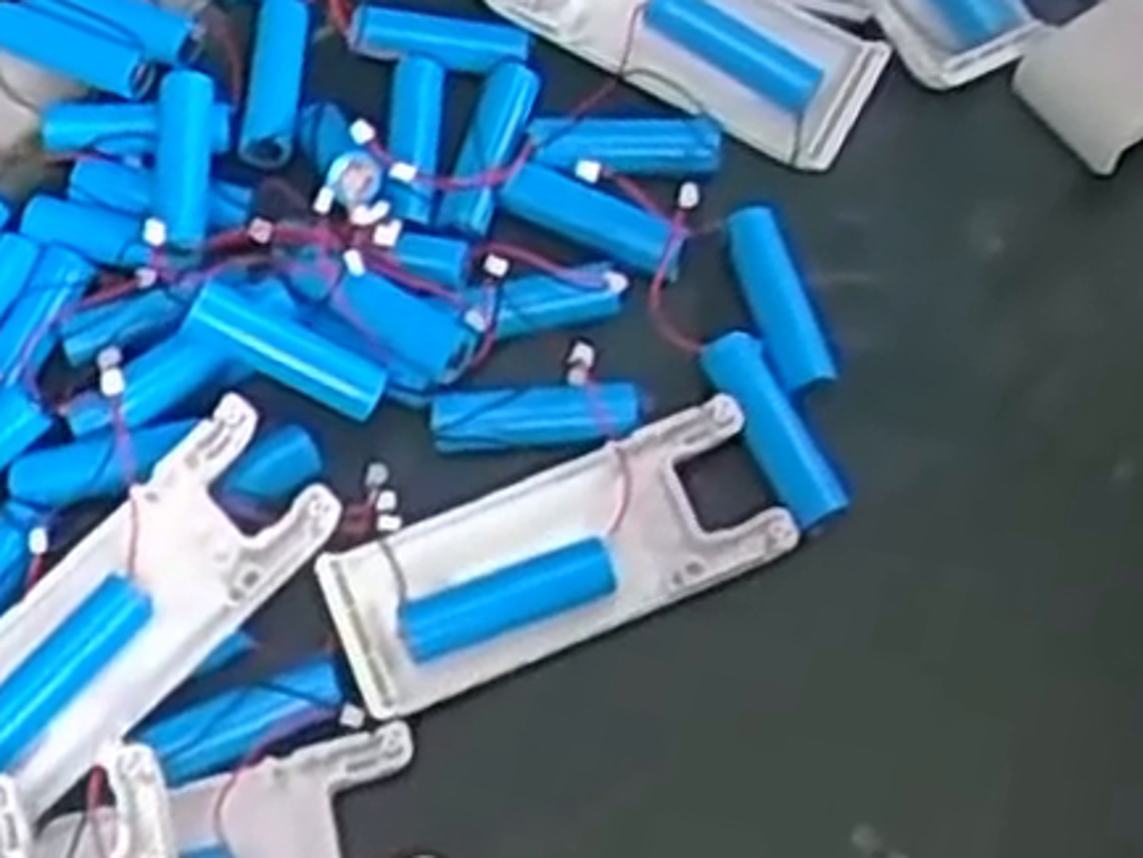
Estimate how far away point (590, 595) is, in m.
0.427
